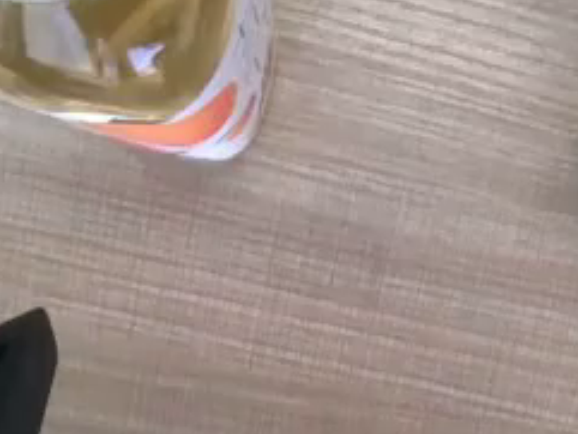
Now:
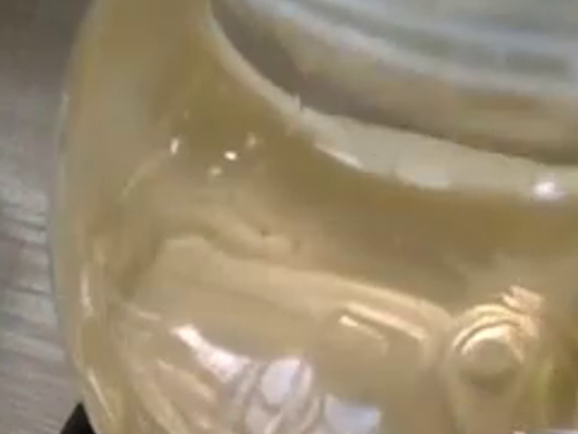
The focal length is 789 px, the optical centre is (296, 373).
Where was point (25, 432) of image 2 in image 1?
out of view
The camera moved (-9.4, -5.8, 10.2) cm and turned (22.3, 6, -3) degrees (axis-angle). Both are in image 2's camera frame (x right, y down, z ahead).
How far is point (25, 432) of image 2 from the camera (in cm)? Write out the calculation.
Match in image 1: out of view, so can't triangulate
Estimated depth ≈ 18.9 cm
